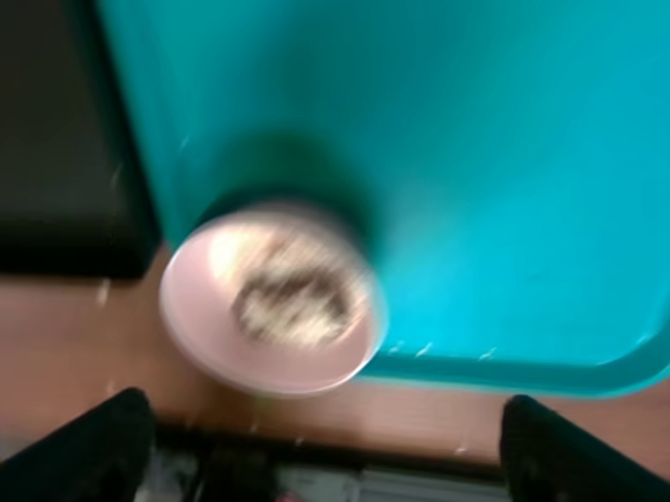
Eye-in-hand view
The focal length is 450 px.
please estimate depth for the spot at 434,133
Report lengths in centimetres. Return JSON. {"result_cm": 22.7}
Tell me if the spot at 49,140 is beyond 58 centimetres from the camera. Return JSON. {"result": false}
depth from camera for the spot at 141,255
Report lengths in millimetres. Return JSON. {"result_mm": 267}
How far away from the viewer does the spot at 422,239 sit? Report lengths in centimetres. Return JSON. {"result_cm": 26.0}
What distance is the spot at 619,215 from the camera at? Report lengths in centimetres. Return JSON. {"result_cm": 23.5}
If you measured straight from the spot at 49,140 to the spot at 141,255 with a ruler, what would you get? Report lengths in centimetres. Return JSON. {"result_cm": 8.5}
